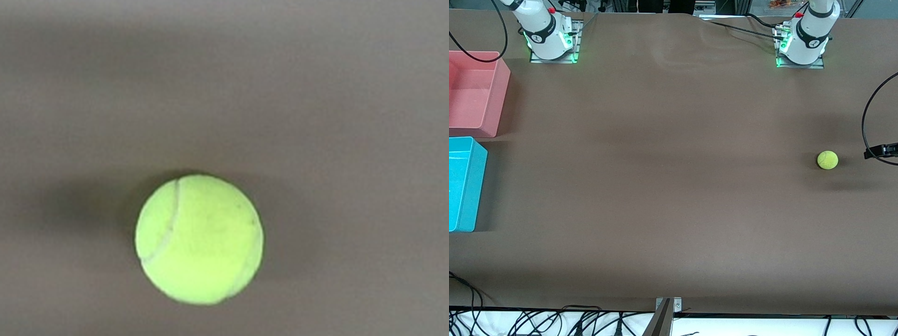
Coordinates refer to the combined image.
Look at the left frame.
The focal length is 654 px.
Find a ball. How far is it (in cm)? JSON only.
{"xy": [199, 239], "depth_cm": 31.8}
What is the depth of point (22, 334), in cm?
38.6
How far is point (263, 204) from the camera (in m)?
0.368
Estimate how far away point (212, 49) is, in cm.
34.2
